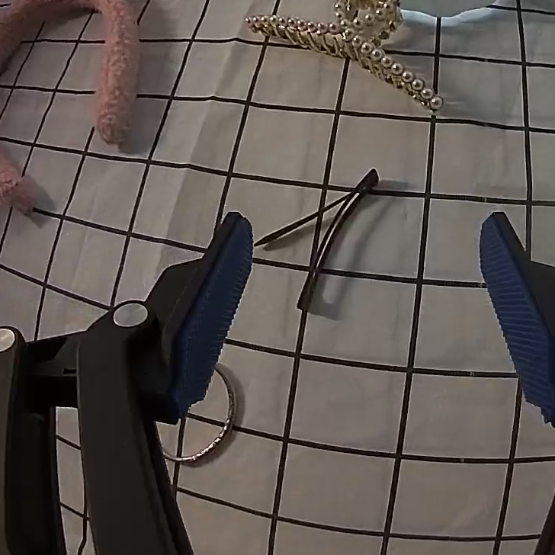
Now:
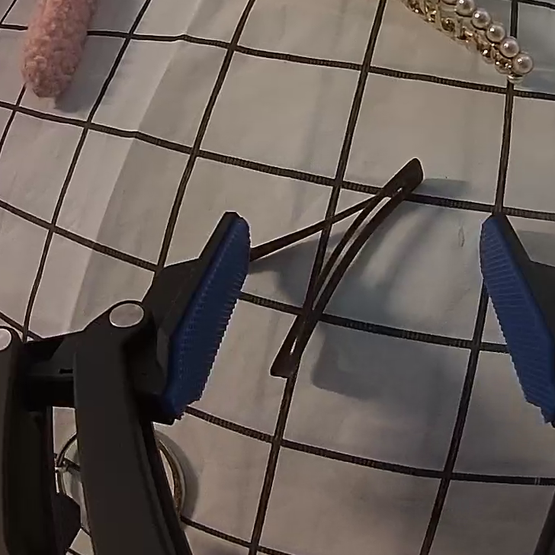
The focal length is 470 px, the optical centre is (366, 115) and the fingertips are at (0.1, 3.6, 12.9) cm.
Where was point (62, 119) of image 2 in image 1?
[127, 159]
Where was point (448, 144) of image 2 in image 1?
[394, 157]
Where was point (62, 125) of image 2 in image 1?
[127, 163]
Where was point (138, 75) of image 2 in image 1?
[182, 125]
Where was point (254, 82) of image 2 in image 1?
[265, 126]
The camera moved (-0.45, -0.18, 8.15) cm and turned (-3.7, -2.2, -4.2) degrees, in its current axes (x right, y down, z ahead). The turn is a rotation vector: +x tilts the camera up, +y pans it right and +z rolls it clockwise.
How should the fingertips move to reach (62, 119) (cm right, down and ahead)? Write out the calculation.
In image 1: (127, 159)
Lens distortion: too large to triangulate
Estimated depth ≈ 15.3 cm
Right of the camera ≈ -11.7 cm
Down from the camera ≈ 0.2 cm
Offset = (right, down, depth) − fingertips = (-11.7, 0.2, 15.3) − (0.1, 3.6, 12.9) = (-11.8, -3.4, 2.4) cm
Is that point where the fingertips would close? no
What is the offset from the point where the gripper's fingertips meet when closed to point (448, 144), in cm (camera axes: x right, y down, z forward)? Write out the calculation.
In image 1: (394, 157)
Lens distortion: small
Corrected for the turn = (394, 157) rotated by (3.7, 2.2, 4.2) degrees = (410, 129)
Shift in x = 410 − 448 = -38 px
Pixels from centre = 410 − 366 = 44 px
Depth = (focal length × move right − pixels from centre × move ahead) / shift = (470 × (-0.45) − 44 × 8.15) / (-38) = (-211.5 − 358.6) / (-38) = -570.1 / (-38) = 15.0 cm
Right of the camera = (x − centre x) × depth / focal length = (448 − 366) × 15.0 / 470 = 2.6 cm
Down from the camera = (y − centre y) × depth / focal length = (144 − 115) × 15.0 / 470 = 0.9 cm
Offset = (right, down, depth) − fingertips = (2.6, 0.9, 15.0) − (0.1, 3.6, 12.9) = (2.5, -2.7, 2.1) cm
Is that point where the fingertips would close? no
